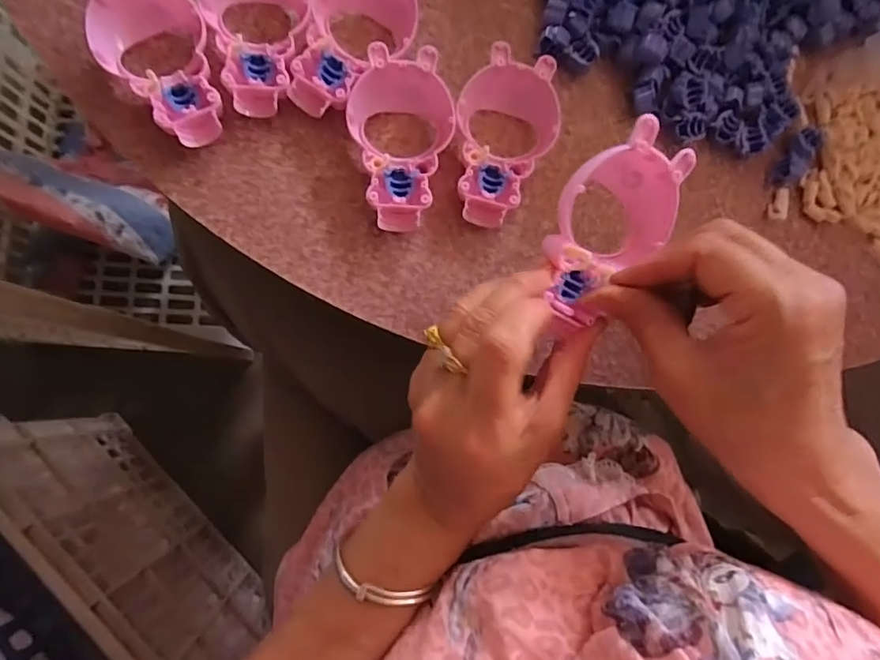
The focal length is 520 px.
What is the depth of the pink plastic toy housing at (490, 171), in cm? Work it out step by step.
Edge pixels: (496, 41), (499, 226)
True span ≈ 11.1 cm
Apparent span = √((499 - 496)² + (226 - 41)²) = 185 px
Distance = focal length · true span / apparent span = 520 · 11.1 / 185 = 31.2 cm
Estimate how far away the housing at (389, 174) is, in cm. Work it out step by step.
Edge pixels: (383, 43), (383, 230)
True span ≈ 11.0 cm
Apparent span = 230 - 43 = 187 px
Distance = focal length · true span / apparent span = 520 · 11.0 / 187 = 30.6 cm
